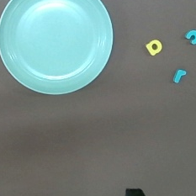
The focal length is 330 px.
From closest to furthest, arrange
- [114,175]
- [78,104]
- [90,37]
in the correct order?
[90,37], [78,104], [114,175]

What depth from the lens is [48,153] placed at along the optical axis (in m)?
0.625

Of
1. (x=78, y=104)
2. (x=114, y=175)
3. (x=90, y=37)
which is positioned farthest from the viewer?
(x=114, y=175)

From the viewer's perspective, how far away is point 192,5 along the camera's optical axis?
23.34 inches

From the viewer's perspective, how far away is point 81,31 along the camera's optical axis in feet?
1.863

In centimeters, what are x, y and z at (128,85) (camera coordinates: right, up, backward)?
(5.4, 2.4, -61.4)

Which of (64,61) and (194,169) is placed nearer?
(64,61)

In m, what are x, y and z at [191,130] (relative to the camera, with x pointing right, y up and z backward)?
(0.174, -0.059, -0.654)

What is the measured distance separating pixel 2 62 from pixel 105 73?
187mm

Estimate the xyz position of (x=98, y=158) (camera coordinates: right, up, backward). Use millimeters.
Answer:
(0, -115, -642)

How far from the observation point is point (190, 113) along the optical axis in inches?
25.41

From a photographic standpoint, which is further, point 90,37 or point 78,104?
point 78,104

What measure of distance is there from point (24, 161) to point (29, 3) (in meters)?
0.297

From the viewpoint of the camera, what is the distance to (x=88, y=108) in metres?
0.614

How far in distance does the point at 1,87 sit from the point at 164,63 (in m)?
0.301

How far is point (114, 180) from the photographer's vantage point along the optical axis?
0.659 meters

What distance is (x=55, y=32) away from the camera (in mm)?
562

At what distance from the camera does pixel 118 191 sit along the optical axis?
666mm

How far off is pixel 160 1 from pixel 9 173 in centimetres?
42.4

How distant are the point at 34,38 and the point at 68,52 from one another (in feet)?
0.217

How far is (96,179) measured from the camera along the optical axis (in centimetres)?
65.3

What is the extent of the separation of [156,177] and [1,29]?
0.407 metres
